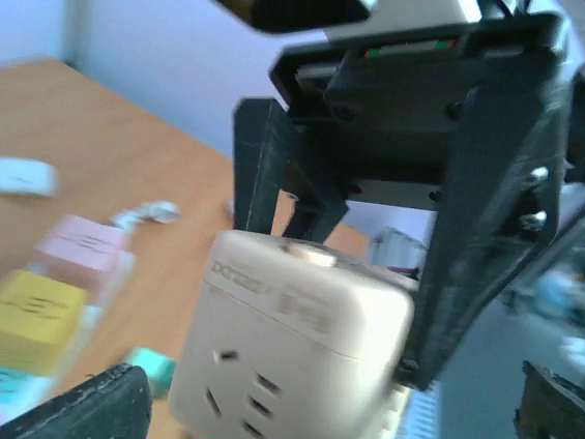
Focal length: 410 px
In the picture, is moving to the cube seen at (39,305) from the centre a move towards or away from the right edge? Away from
Which direction, right or left, in the camera's frame, would you tell someone to slide the cube seen at (39,305) so it sits level with the gripper side to side? Right
